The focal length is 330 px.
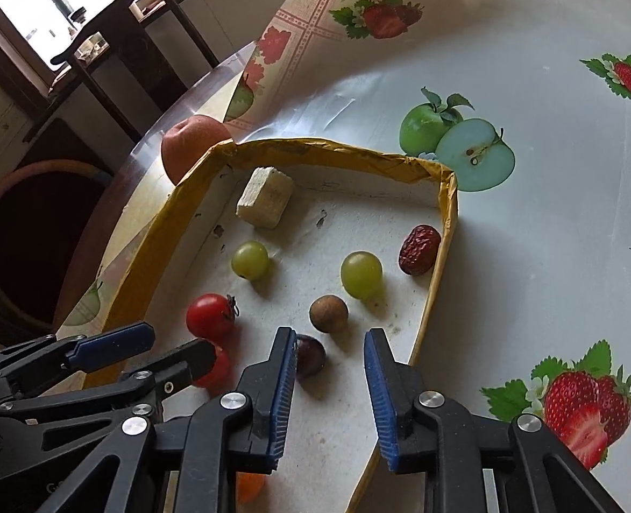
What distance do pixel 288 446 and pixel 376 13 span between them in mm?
382

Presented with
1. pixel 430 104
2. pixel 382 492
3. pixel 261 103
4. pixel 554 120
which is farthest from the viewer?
pixel 261 103

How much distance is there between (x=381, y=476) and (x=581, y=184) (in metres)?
0.213

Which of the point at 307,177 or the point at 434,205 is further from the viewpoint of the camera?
the point at 307,177

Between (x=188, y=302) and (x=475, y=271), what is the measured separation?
0.652 ft

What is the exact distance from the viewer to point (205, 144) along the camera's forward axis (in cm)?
25.9

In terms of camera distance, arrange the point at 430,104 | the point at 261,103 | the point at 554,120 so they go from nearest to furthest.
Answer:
the point at 554,120
the point at 430,104
the point at 261,103

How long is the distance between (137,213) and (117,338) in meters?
0.276

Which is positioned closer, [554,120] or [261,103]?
[554,120]

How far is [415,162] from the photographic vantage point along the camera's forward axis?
179mm

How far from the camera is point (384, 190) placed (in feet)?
0.690

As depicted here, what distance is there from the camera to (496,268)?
6.73 inches

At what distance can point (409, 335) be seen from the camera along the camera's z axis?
0.170 metres

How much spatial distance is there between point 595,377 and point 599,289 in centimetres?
5.1

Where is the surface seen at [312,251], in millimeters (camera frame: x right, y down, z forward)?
(-2, -3, 219)

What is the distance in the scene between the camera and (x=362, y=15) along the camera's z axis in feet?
0.903

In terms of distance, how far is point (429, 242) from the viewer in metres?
0.174

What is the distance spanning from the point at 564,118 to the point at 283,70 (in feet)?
0.862

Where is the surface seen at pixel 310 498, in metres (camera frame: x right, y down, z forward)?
(-0.004, 0.130, 0.143)

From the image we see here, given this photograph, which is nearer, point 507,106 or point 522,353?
point 522,353

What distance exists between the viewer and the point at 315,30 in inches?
11.15

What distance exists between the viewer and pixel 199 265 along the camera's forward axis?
24.7cm

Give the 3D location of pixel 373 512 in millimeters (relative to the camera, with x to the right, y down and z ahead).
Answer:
(29, 132, 132)
